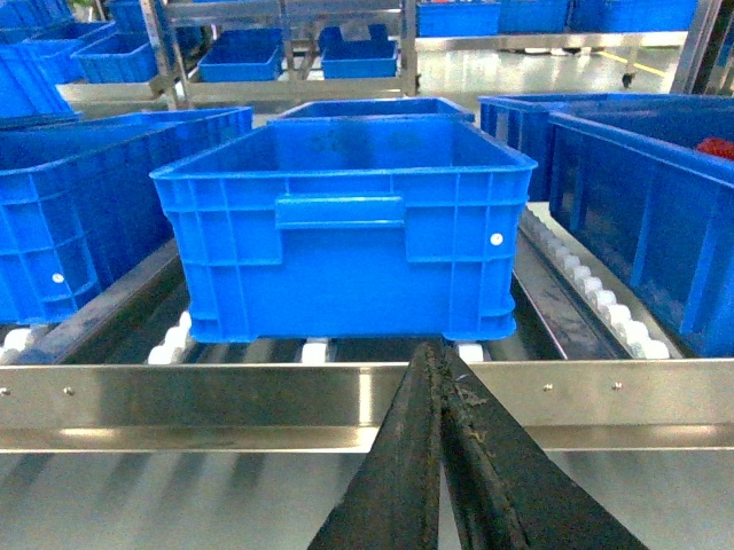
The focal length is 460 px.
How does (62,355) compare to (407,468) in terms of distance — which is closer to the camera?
(407,468)

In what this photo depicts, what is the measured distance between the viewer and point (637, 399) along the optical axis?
1.265 ft

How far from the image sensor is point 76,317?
45.7 centimetres

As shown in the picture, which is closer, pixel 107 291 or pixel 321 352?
pixel 321 352

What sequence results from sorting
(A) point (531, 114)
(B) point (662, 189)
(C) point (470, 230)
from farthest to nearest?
1. (A) point (531, 114)
2. (B) point (662, 189)
3. (C) point (470, 230)

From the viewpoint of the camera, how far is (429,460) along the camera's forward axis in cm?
6.8

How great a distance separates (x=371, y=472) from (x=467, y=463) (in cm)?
1.6

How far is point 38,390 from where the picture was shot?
0.394 m

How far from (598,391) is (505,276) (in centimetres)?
12.2

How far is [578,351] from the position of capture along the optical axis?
1.258 feet

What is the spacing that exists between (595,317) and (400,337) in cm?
23.4

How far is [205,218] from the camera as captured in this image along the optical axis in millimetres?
380

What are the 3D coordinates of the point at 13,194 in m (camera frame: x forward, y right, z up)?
(0.416, -0.330, 0.083)

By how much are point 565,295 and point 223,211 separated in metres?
0.349

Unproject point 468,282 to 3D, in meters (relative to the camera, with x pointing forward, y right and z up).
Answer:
(0.403, 0.082, 0.002)

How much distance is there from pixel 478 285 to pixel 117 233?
43.1 cm

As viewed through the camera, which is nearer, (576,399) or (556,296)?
(576,399)

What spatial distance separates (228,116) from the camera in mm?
952

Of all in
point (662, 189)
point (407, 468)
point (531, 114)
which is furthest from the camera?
point (531, 114)

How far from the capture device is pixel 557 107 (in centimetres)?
77.9

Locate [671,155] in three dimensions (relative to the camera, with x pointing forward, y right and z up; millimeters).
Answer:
(426, 277, 122)

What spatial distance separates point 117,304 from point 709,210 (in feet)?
1.879

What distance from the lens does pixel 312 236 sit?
38.6 centimetres
